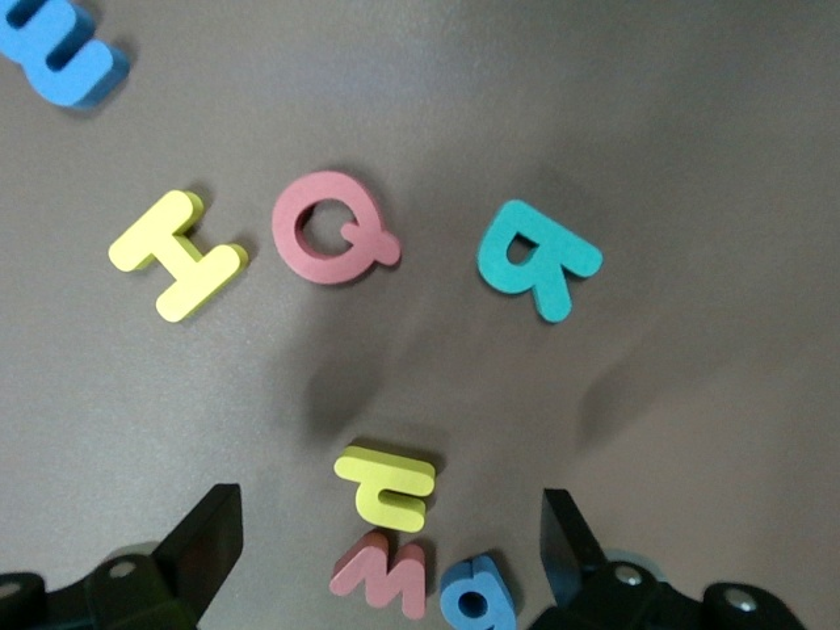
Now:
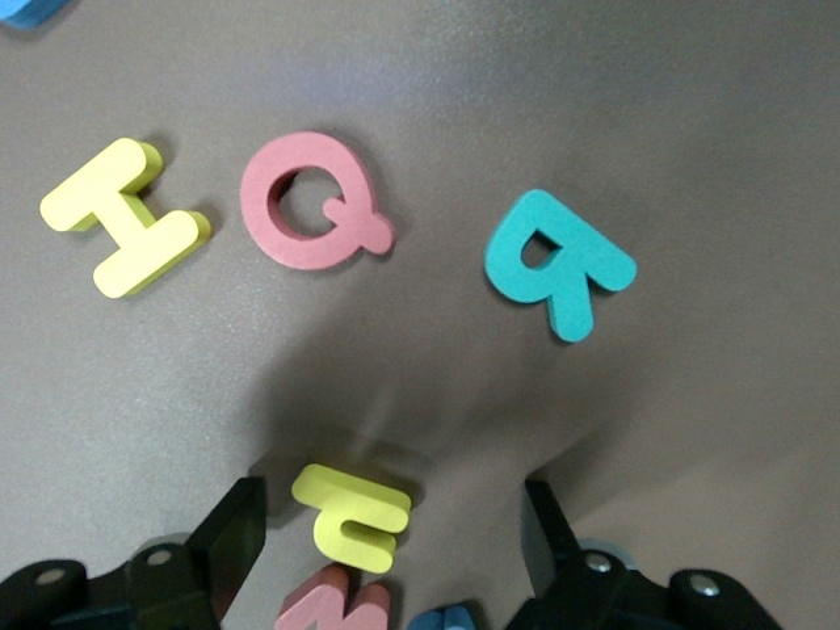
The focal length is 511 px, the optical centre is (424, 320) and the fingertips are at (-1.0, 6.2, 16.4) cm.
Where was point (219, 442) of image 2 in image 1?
[269, 435]
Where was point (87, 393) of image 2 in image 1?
[154, 404]
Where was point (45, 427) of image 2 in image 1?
[120, 436]
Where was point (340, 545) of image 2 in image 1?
[379, 511]
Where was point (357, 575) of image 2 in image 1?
[395, 536]
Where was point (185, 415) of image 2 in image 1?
[238, 415]
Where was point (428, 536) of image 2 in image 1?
[452, 498]
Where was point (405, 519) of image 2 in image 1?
[431, 484]
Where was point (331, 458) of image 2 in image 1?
[365, 439]
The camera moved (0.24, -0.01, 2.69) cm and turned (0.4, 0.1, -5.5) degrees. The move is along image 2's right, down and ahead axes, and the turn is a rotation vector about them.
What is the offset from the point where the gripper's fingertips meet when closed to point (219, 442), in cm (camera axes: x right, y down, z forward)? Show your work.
Same point in image 1: (269, 435)
Lens distortion: small
With the camera's turn undone = (269, 435) rotated by (-0.4, -0.1, 5.5) degrees = (257, 423)
Shift in x = 257 − 219 = 38 px
Pixels from centre = 257 − 424 = -167 px
Depth = (focal length × move right − pixels from centre × move ahead) ÷ shift = (511 × 0.24 − (-167) × 2.69) ÷ 38 = (122.64 − (-449.23)) ÷ 38 = 571.87 ÷ 38 = 15.0 cm
Right of the camera = (x − centre x) × depth ÷ focal length = (219 − 424) × 15.0 ÷ 511 = -6.0 cm
Down from the camera = (y − centre y) × depth ÷ focal length = (442 − 320) × 15.0 ÷ 511 = 3.6 cm
From the fingertips = (right, down, depth) − fingertips = (-6.0, 3.6, 15.0) − (-1.0, 6.2, 16.4) = (-5.0, -2.6, -1.4) cm
Would closing now pinch that exact spot? no
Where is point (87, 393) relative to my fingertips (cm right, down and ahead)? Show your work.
Same point in image 1: (154, 404)
Lens distortion: small
With the camera's turn undone = (154, 404) rotated by (-0.4, -0.1, 5.5) degrees = (146, 381)
Shift in x = 146 − 87 = 59 px
Pixels from centre = 146 − 424 = -278 px
Depth = (focal length × move right − pixels from centre × move ahead) ÷ shift = (511 × 0.24 − (-278) × 2.69) ÷ 59 = (122.64 − (-747.82)) ÷ 59 = 870.46 ÷ 59 = 14.8 cm
Right of the camera = (x − centre x) × depth ÷ focal length = (87 − 424) × 14.8 ÷ 511 = -9.8 cm
Down from the camera = (y − centre y) × depth ÷ focal length = (393 − 320) × 14.8 ÷ 511 = 2.1 cm
From the fingertips = (right, down, depth) − fingertips = (-9.8, 2.1, 14.8) − (-1.0, 6.2, 16.4) = (-8.8, -4.1, -1.6) cm
Would closing now pinch that exact spot? no
